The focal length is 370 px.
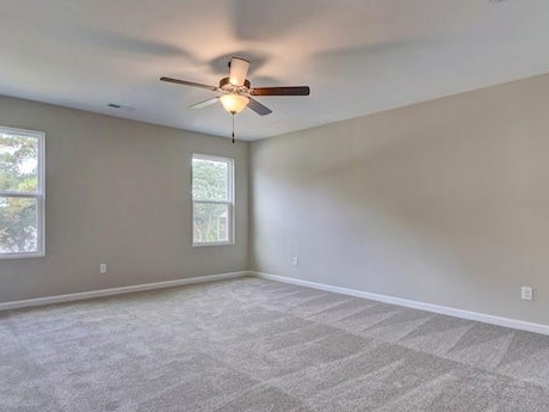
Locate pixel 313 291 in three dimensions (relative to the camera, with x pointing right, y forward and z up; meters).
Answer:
(0.54, 5.46, -1.26)

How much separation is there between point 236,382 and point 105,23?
2720mm

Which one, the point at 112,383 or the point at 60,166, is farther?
the point at 60,166

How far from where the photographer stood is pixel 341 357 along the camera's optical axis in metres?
3.03

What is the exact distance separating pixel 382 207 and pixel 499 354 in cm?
220

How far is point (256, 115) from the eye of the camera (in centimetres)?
500

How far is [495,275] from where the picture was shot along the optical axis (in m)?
4.15

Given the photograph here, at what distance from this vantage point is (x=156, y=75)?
3521mm

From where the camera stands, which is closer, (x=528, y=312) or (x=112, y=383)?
(x=112, y=383)

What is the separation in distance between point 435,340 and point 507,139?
222 centimetres

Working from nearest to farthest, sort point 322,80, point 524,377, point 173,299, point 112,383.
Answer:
point 112,383 → point 524,377 → point 322,80 → point 173,299

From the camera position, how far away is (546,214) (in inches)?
153

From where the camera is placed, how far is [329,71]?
355 cm

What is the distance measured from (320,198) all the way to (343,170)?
0.57 meters

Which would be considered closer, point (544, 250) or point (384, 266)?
point (544, 250)

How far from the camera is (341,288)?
5.43 m

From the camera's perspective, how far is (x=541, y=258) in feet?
12.8

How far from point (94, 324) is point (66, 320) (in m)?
0.37

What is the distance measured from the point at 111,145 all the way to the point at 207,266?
2512 mm

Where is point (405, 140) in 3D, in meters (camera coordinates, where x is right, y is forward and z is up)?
(1.62, 4.85, 0.83)

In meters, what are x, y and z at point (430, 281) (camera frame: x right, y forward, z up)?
(1.83, 4.61, -0.90)

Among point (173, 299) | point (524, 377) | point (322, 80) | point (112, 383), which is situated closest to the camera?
point (112, 383)

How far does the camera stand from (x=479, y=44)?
3.16 metres
